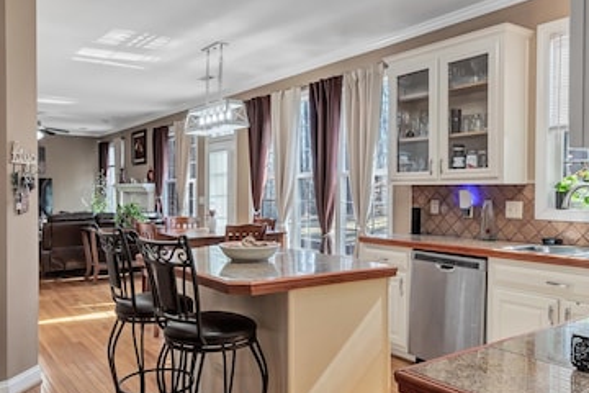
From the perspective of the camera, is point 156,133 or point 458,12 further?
point 156,133

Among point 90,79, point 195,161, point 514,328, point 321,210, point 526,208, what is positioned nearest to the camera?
point 514,328

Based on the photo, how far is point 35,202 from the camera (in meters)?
3.50

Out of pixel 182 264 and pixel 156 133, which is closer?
pixel 182 264

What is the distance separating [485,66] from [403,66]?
710 millimetres

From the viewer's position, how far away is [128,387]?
353 cm

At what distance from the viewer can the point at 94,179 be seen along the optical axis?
12.2m

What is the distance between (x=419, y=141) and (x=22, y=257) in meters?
3.03

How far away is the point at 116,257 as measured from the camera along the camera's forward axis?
2738mm

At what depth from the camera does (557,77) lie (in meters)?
3.69

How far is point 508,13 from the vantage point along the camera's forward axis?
3.95 metres

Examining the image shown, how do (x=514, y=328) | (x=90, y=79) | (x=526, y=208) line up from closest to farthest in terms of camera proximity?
(x=514, y=328) < (x=526, y=208) < (x=90, y=79)

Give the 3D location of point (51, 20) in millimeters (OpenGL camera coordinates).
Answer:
(-2034, 1466, -4424)

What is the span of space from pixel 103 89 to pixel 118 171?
4033 millimetres

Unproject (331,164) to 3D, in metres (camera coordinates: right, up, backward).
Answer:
(0.36, 0.31, -5.36)

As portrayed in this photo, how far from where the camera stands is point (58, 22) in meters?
4.47

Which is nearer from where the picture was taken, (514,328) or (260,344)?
(260,344)

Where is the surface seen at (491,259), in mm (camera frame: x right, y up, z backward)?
(1250, -404, -3416)

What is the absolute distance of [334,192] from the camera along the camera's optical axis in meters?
5.37

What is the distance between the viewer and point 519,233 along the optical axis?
3.94 metres

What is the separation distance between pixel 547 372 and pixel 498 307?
7.94 ft

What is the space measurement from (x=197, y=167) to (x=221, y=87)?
1.66m

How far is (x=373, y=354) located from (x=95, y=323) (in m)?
3.62
